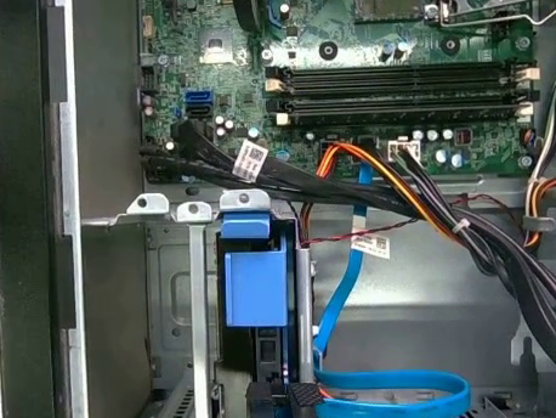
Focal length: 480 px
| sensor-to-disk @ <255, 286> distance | 0.17 metres. |
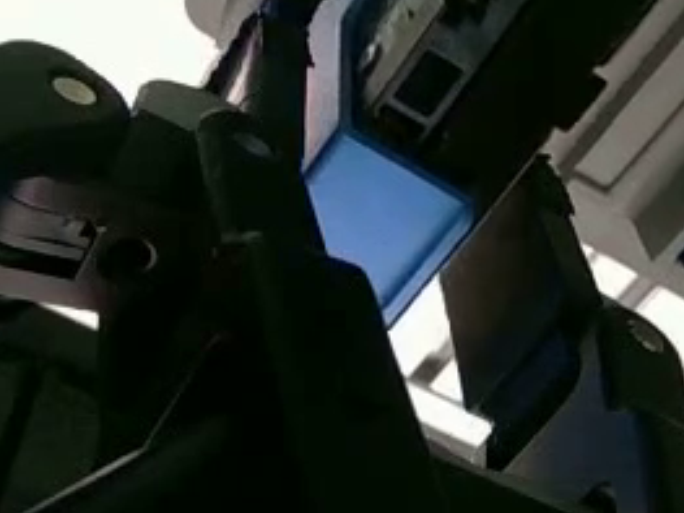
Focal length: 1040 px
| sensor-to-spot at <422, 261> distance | 0.14 metres. |
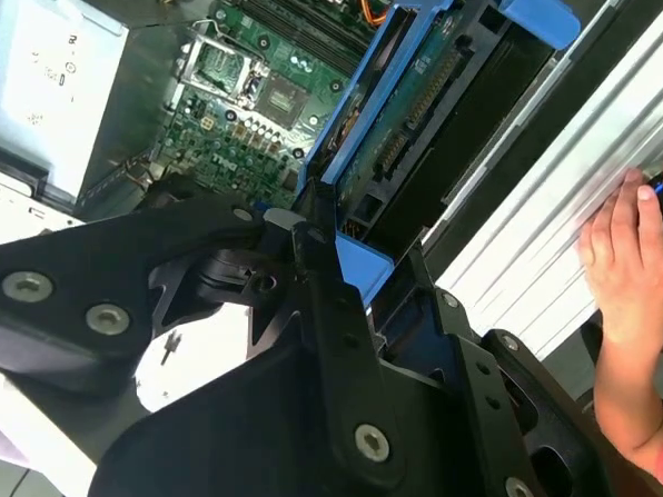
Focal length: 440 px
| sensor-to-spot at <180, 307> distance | 0.10 metres. |
